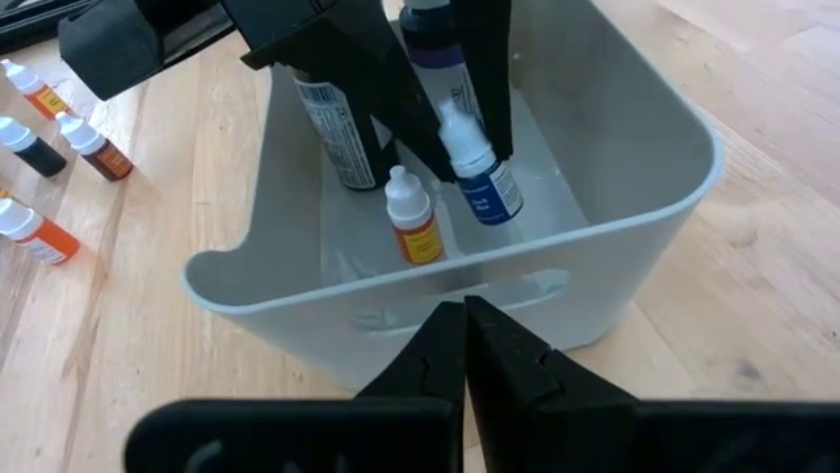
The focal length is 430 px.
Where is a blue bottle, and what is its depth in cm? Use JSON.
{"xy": [488, 185], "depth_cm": 14.5}
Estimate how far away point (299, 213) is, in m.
0.20
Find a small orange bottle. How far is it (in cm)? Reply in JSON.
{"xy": [30, 230], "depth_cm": 22.7}
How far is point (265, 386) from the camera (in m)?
0.17
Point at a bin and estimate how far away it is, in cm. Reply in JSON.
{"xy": [617, 162], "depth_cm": 15.3}
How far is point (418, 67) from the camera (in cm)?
18.4
